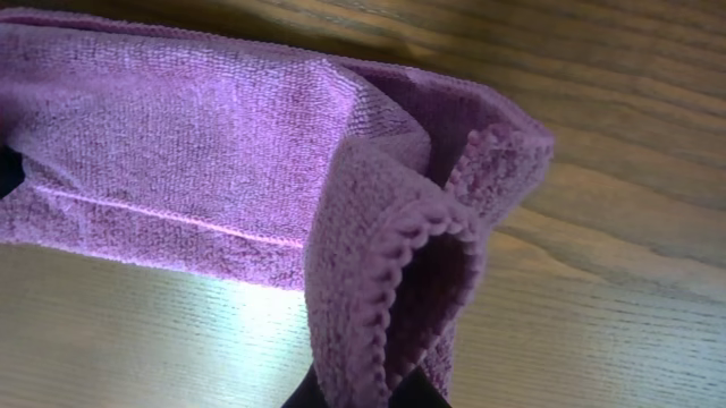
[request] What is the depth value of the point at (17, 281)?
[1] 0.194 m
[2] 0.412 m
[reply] [1]
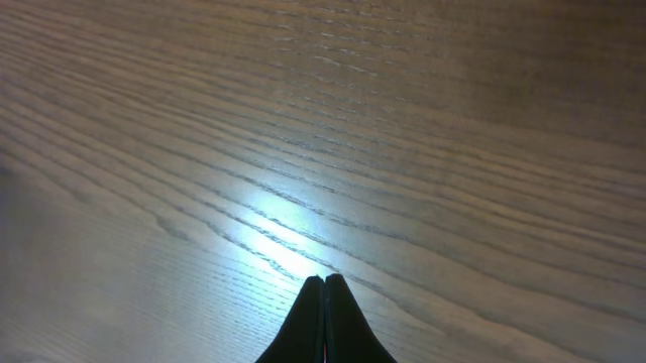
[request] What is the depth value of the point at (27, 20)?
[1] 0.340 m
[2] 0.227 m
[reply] [2]
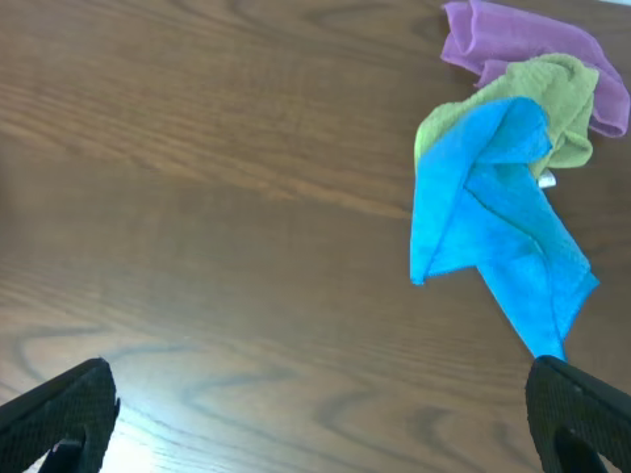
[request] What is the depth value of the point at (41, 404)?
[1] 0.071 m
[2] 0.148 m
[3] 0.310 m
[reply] [1]
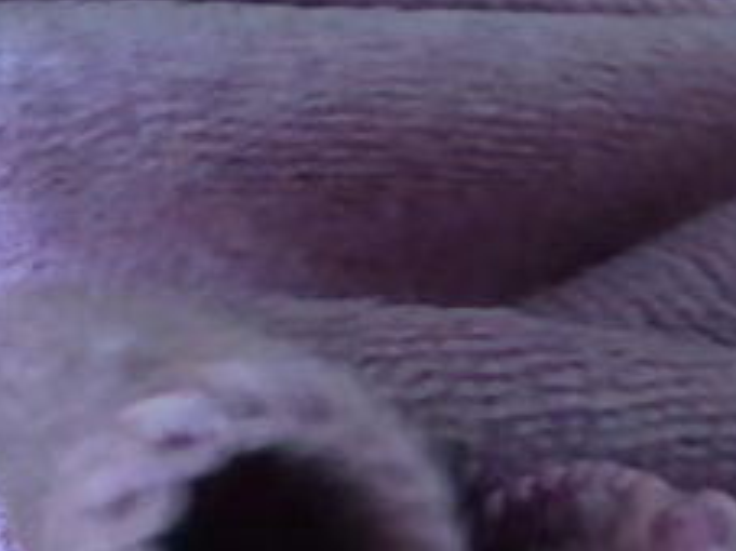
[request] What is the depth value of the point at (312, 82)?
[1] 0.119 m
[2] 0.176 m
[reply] [1]
